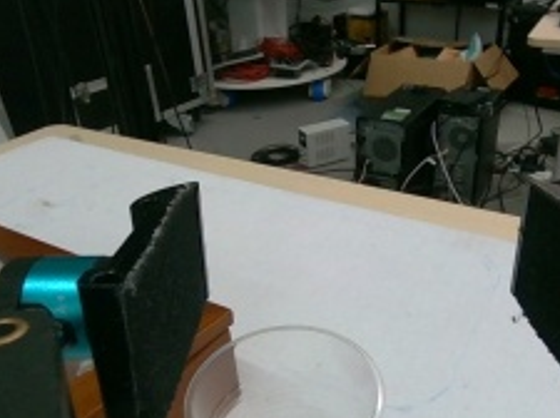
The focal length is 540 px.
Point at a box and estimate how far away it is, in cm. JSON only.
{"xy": [411, 60], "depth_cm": 251.6}
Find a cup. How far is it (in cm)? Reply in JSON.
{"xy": [284, 391], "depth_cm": 23.1}
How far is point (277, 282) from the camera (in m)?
0.405
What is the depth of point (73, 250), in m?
0.458
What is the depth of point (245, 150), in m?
2.414
